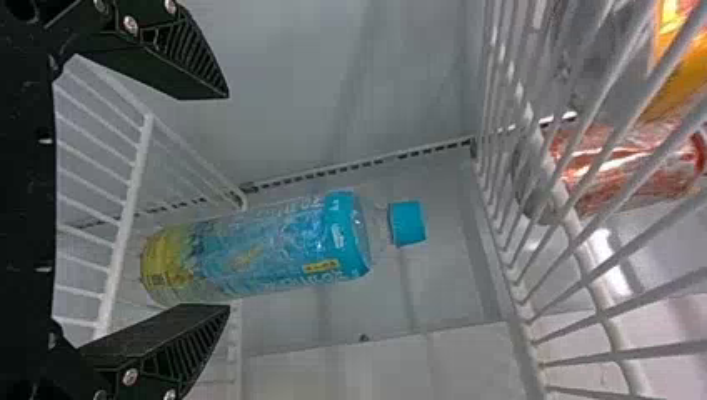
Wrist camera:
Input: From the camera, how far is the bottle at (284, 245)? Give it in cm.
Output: 23.9 cm
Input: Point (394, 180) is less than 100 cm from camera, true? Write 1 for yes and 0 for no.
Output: 1
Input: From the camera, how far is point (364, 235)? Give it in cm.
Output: 24.3 cm
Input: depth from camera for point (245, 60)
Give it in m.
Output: 0.278 m
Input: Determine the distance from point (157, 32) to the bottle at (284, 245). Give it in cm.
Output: 15.0 cm
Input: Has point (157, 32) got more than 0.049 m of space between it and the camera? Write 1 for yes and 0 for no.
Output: 1
